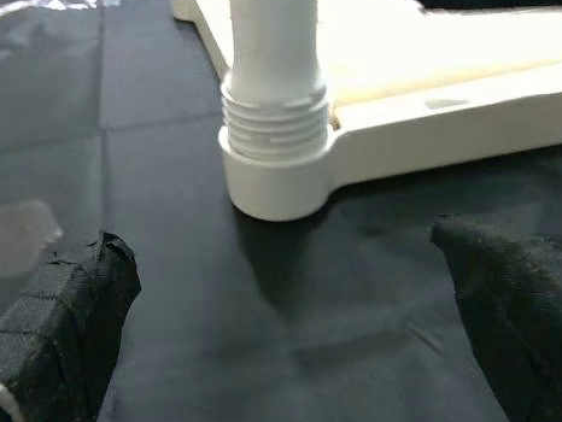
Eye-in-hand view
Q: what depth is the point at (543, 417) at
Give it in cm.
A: 7.5
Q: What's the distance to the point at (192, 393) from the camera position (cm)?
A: 17.1
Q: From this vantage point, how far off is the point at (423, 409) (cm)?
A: 16.6
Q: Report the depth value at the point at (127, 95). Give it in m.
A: 0.360
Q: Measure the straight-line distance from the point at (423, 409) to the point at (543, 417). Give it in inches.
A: 3.8
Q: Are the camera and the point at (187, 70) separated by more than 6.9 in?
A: yes
